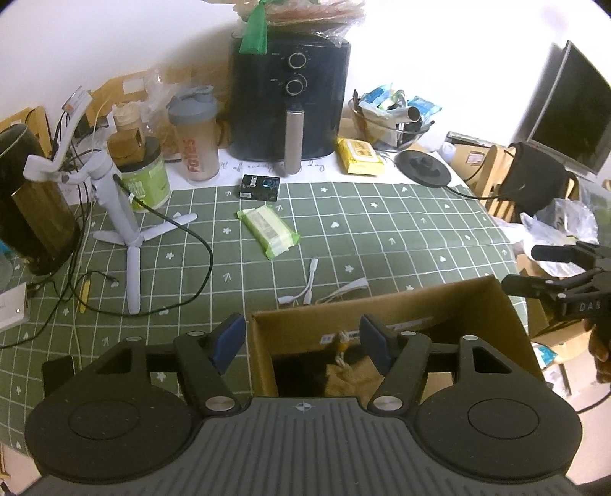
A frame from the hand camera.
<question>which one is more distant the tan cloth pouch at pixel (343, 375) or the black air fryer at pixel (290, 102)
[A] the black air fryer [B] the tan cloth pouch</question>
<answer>A</answer>
